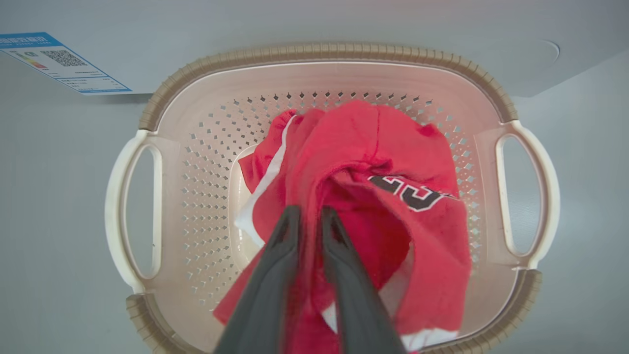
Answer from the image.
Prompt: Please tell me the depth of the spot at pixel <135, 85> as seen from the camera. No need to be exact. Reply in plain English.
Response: Depth: 221mm.

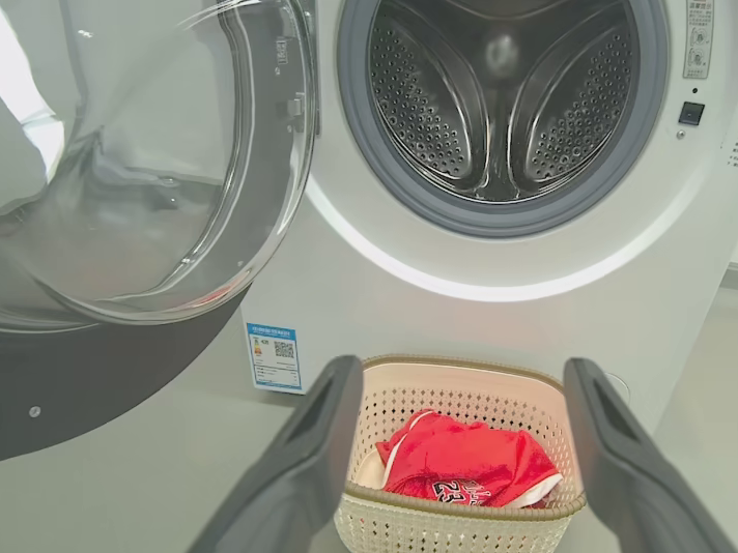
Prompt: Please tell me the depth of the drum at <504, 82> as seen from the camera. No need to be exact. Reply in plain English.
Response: Depth: 824mm.

